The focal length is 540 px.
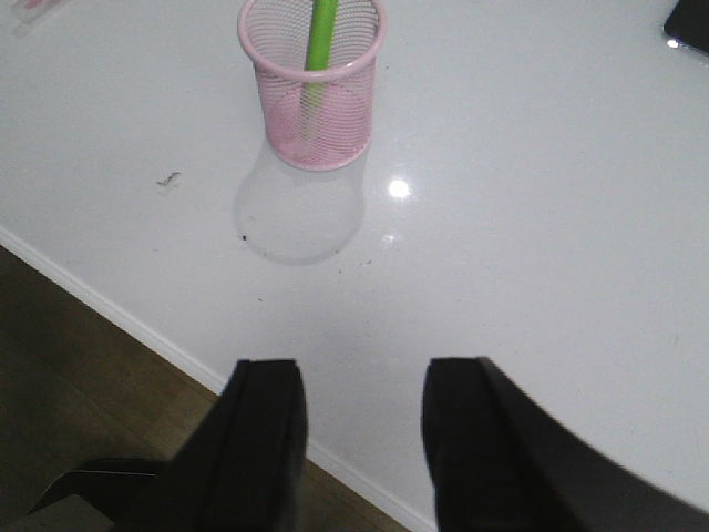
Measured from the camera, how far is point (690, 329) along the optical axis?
353 millimetres

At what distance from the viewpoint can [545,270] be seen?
37.0 cm

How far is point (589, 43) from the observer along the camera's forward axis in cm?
45.9

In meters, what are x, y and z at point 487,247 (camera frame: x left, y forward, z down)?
(-0.095, 0.377, -0.004)

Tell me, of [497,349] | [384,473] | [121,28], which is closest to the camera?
[384,473]

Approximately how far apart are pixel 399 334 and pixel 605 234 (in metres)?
0.163

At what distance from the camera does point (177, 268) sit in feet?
1.211

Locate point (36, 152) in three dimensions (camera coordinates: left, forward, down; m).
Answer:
(0.234, 0.410, -0.075)

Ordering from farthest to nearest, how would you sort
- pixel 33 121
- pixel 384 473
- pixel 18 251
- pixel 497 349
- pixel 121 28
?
pixel 121 28 > pixel 33 121 > pixel 18 251 > pixel 497 349 > pixel 384 473

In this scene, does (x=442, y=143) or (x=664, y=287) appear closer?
(x=664, y=287)

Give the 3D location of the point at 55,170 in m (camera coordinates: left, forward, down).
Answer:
(0.216, 0.403, -0.061)

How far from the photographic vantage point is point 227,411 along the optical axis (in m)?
0.094

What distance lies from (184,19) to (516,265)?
34.4 centimetres

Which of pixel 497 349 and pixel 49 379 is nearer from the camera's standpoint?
pixel 497 349

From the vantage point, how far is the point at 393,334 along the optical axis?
0.350m

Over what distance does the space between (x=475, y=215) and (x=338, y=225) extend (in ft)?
0.322

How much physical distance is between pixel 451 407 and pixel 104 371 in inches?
46.21

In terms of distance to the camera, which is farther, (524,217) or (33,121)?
(33,121)

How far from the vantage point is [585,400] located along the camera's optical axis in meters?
0.333

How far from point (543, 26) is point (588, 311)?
257 mm

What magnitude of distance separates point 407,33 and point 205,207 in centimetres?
22.8

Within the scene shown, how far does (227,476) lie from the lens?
0.080 meters

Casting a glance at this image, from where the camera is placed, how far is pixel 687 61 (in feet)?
1.481
